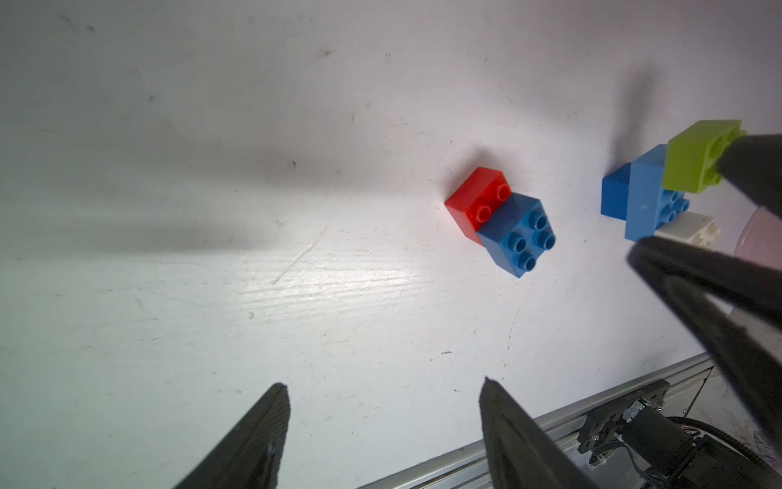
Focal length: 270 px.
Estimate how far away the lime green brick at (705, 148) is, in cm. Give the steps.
True size: about 4.1 cm
Edge pixels: (700, 192), (709, 120)
Apparent size = sqrt((709 - 700)^2 + (192 - 120)^2) = 73 px
Depth = focal length * true size / apparent size = 270 * 4.1 / 73 = 15.2 cm
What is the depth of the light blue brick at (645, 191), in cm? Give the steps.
True size: about 4.9 cm
Edge pixels: (633, 161), (659, 226)
Apparent size = sqrt((659 - 633)^2 + (226 - 161)^2) = 70 px
Depth = focal length * true size / apparent size = 270 * 4.9 / 70 = 18.9 cm
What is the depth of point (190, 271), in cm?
12.4
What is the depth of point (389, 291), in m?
0.171
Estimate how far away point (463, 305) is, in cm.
20.1
